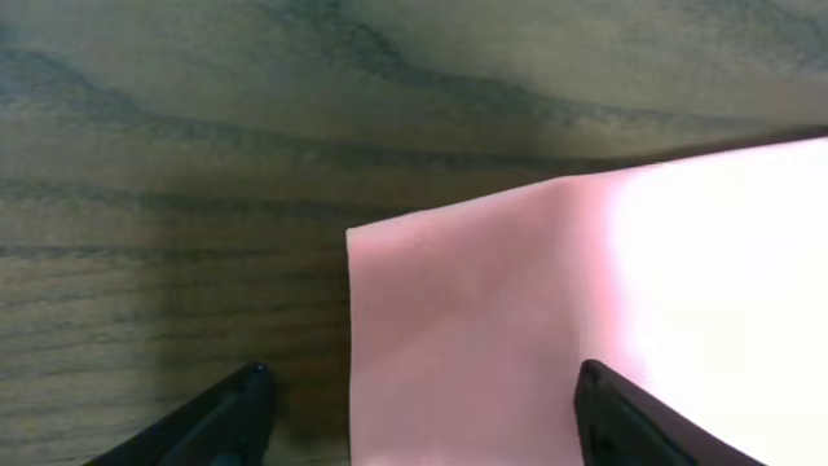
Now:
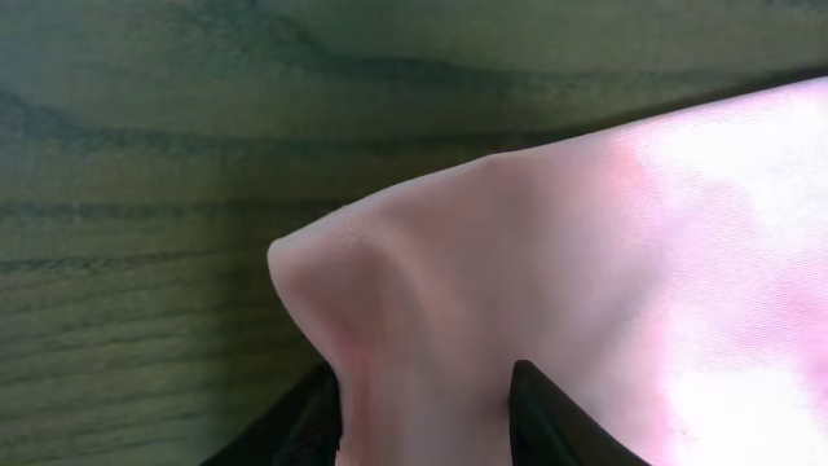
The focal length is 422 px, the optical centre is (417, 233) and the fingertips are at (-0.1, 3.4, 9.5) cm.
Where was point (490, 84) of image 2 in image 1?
[558, 111]
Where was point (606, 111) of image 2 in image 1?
[657, 146]
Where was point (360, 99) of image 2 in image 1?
[435, 113]
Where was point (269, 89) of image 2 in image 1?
[347, 95]
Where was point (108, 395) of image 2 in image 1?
[158, 392]
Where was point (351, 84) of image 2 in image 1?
[427, 98]
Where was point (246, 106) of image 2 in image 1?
[322, 109]
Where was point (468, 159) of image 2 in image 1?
[541, 179]
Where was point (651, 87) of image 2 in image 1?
[698, 128]
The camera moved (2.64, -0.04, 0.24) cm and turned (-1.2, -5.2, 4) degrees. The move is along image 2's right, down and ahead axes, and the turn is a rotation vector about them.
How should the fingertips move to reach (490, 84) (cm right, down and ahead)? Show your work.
Same point in image 1: (558, 111)
Lens distortion: small
Corrected for the turn = (558, 111) rotated by (1.2, 5.2, -4) degrees = (593, 86)
Disparity in x = 593 - 490 = 103 px
Pixels from centre = 593 - 417 = 176 px
Depth = (focal length × move right - pixels from centre × move ahead) / disparity = (422 × 2.64 - 176 × 0.24) / 103 = (1114.08 - 42.24) / 103 = 1071.84 / 103 = 10.4 cm
Right of the camera = (x - centre x) × depth / focal length = (490 - 417) × 10.4 / 422 = 1.8 cm
Down from the camera = (y - centre y) × depth / focal length = (84 - 233) × 10.4 / 422 = -3.7 cm
Offset = (right, down, depth) - fingertips = (1.8, -3.7, 10.4) - (-0.1, 3.4, 9.5) = (1.9, -7.1, 0.9) cm
Would the fingertips close on that exact spot? no
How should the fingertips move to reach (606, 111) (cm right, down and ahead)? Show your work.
Same point in image 1: (657, 146)
Lens distortion: small
Corrected for the turn = (657, 146) rotated by (1.2, 5.2, -4) degrees = (704, 112)
Disparity in x = 704 - 606 = 98 px
Pixels from centre = 704 - 417 = 287 px
Depth = (focal length × move right - pixels from centre × move ahead) / disparity = (422 × 2.64 - 287 × 0.24) / 98 = (1114.08 - 68.88) / 98 = 1045.2 / 98 = 10.7 cm
Right of the camera = (x - centre x) × depth / focal length = (606 - 417) × 10.7 / 422 = 4.8 cm
Down from the camera = (y - centre y) × depth / focal length = (111 - 233) × 10.7 / 422 = -3.1 cm
Offset = (right, down, depth) - fingertips = (4.8, -3.1, 10.7) - (-0.1, 3.4, 9.5) = (4.9, -6.5, 1.2) cm
Would the fingertips close on that exact spot? no
